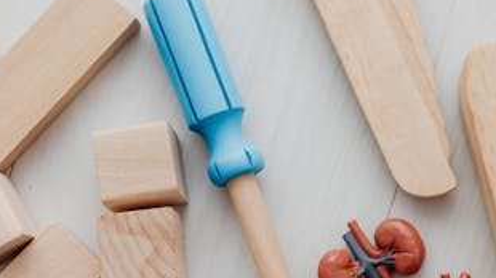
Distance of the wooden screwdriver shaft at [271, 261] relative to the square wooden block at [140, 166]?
About 60 mm
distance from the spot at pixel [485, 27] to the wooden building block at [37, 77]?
About 172 mm
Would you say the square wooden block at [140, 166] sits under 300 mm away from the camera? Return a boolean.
False
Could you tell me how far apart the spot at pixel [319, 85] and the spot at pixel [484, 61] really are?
About 64 mm
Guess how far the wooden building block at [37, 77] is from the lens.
About 488 mm
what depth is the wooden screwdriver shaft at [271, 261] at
About 473 mm
